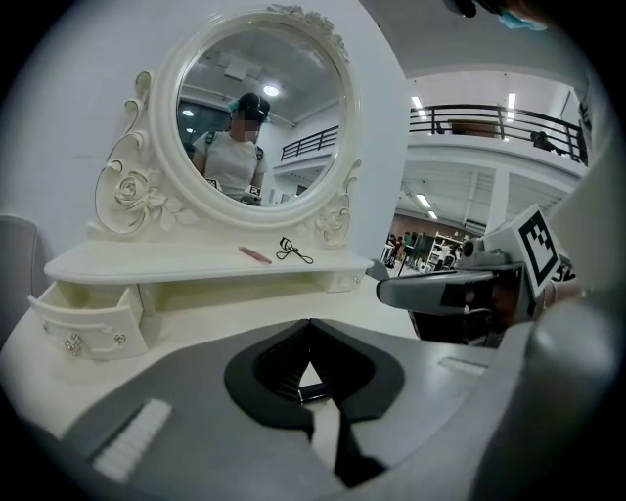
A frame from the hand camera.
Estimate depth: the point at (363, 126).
Roughly 16.3 inches.
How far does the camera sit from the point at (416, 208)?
Roughly 165.6 inches.
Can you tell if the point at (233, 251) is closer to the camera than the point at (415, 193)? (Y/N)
Y.
